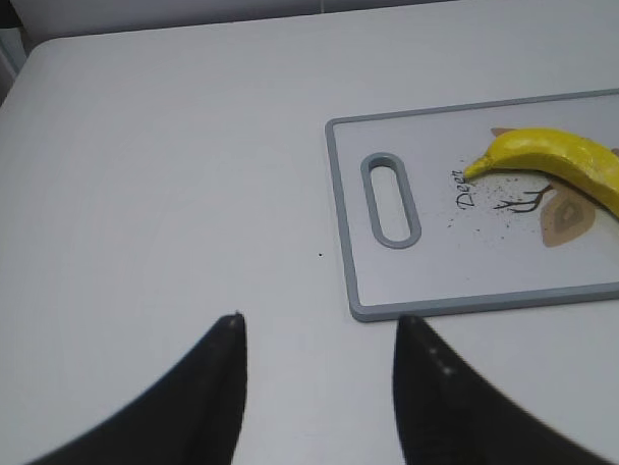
### 1.2 m — is the spot at (89, 98) closer than that to the camera? True or false?
True.

### Which is more close to camera, the spot at (603, 146) or the spot at (87, 139)?
Closer: the spot at (603, 146)

### In this picture, how far from the camera is the spot at (576, 344)?
Roughly 0.337 m from the viewpoint.

### If you measured straight from the spot at (603, 146) to the spot at (89, 98) with a ruler, what would you get?
Somewhere around 0.493 m.

### Let me know the depth of the spot at (281, 171).
About 0.450 m.

### At what distance from the camera does the spot at (367, 429) appear?
0.313 m or so.

### Is the spot at (354, 429) less than 0.1 m from the camera? True or false?
False.

